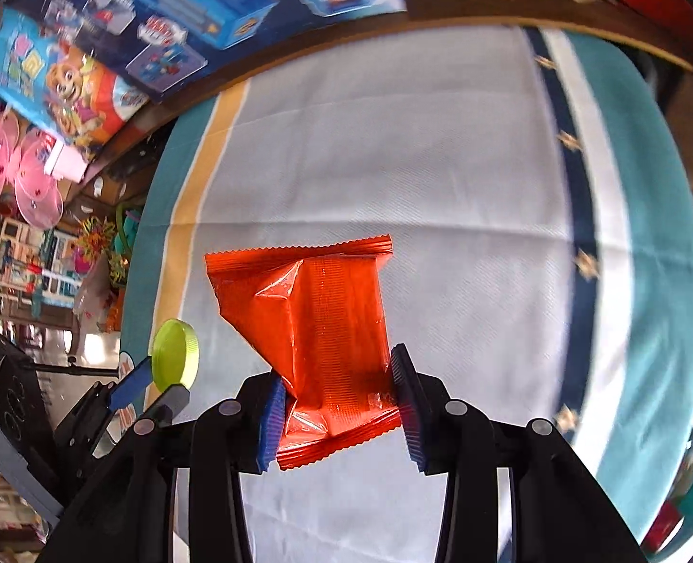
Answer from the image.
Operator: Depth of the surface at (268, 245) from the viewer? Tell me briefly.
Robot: The surface at (268, 245) is at a depth of 22.6 cm.
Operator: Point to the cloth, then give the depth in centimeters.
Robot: (395, 139), 19.9 cm
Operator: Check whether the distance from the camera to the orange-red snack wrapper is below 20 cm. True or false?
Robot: True
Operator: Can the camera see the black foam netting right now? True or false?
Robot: False
